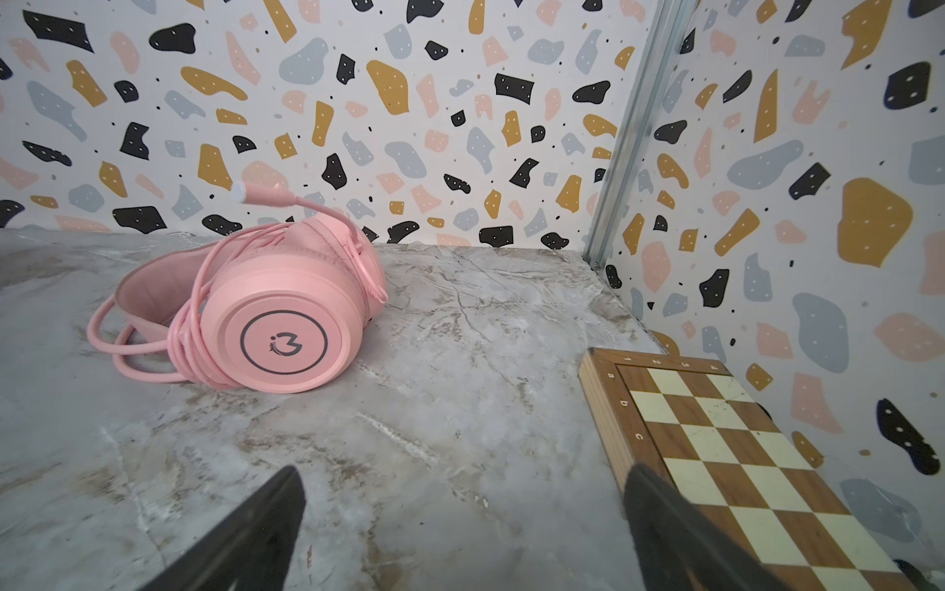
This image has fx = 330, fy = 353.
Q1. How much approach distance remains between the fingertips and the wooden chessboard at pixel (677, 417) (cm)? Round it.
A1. The wooden chessboard at pixel (677, 417) lies ahead of the gripper tips, along the gripper axis, by 11 cm.

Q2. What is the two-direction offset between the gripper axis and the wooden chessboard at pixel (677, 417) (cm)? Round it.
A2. To center the wooden chessboard at pixel (677, 417) on the tool axis, the gripper moves 15 cm to the right and 9 cm down.

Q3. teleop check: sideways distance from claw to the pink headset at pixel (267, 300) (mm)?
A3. The horizontal offset in the image from the tool tip to the pink headset at pixel (267, 300) is 119 mm to the left.

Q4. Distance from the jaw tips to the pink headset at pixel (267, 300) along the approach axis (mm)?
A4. Looking down the gripper's axis, the fingertips are behind the pink headset at pixel (267, 300) by 119 mm.

